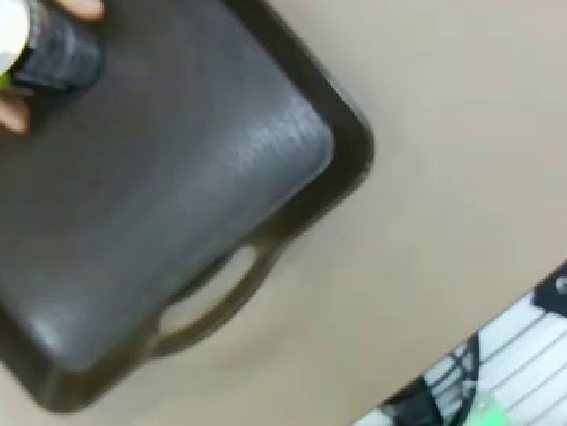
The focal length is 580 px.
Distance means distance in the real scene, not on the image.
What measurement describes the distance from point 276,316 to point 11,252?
18.5 centimetres

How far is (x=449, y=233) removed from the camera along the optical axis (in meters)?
0.352

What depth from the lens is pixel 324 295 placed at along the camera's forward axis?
1.210 ft

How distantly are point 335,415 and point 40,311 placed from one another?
0.214 metres

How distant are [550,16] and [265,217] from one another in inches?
8.70

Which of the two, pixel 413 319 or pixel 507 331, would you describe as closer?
pixel 413 319

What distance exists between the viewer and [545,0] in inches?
12.71

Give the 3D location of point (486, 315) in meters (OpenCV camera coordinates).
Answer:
(0.130, 0.063, 0.348)

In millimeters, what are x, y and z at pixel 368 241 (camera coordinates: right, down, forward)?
(54, 18, 361)

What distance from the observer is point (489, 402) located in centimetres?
50.0

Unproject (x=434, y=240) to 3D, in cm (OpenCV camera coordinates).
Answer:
(9.4, 1.6, 35.4)

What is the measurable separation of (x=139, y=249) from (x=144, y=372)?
0.086 meters

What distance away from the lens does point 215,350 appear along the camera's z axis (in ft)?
1.237

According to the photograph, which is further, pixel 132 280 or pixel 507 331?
pixel 507 331

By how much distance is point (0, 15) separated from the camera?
0.244 metres

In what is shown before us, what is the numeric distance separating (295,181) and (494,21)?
15.9cm

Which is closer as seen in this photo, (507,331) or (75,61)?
(75,61)

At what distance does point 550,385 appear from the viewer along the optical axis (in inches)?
19.49

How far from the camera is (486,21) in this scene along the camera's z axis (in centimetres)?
32.9

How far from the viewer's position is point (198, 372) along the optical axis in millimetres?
379

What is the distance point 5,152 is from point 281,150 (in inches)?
7.15
